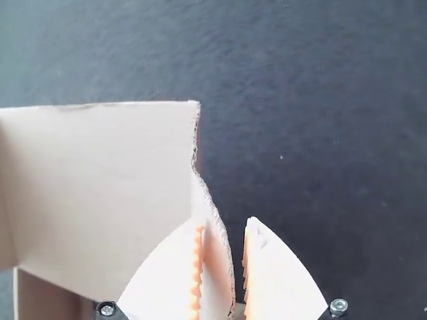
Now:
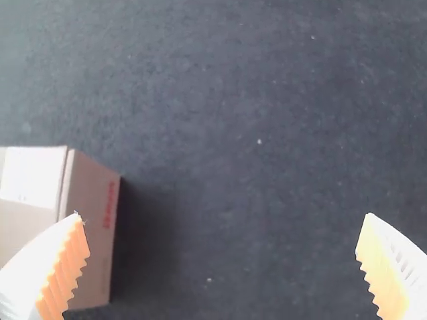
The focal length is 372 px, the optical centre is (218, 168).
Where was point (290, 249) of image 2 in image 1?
out of view
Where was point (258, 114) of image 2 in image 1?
out of view
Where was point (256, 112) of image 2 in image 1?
out of view
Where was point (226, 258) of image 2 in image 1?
out of view
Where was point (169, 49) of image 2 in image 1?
[340, 158]
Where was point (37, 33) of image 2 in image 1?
[129, 66]
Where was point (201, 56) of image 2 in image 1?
[381, 182]
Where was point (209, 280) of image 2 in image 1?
out of view
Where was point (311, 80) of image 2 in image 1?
out of view
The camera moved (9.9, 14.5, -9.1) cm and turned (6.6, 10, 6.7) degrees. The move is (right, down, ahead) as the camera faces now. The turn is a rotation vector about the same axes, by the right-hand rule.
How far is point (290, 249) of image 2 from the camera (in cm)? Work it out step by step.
In image 1: out of view, so can't triangulate
Estimated depth ~ 30.0 cm
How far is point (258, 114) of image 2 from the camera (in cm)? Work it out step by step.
In image 1: out of view, so can't triangulate
Estimated depth ~ 33.7 cm
